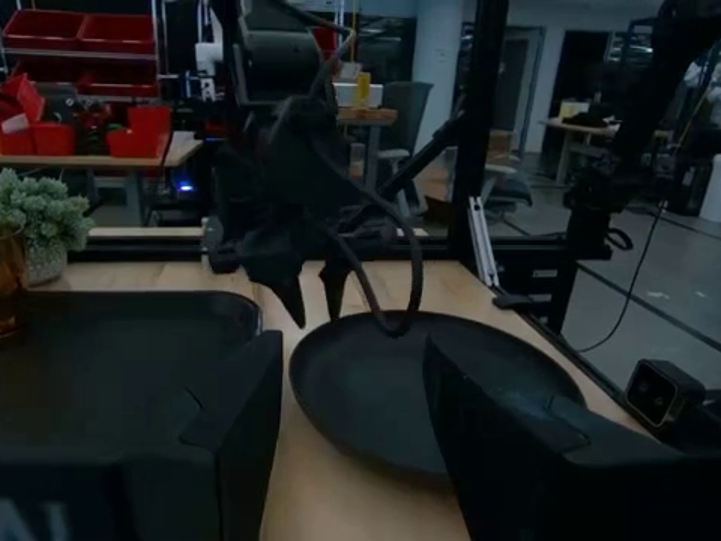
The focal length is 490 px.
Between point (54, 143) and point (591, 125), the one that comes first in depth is point (54, 143).
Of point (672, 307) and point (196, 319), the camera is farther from point (672, 307).
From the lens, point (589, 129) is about 14.1 ft away.
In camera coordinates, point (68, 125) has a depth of 6.6 ft.
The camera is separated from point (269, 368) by 0.3 ft.
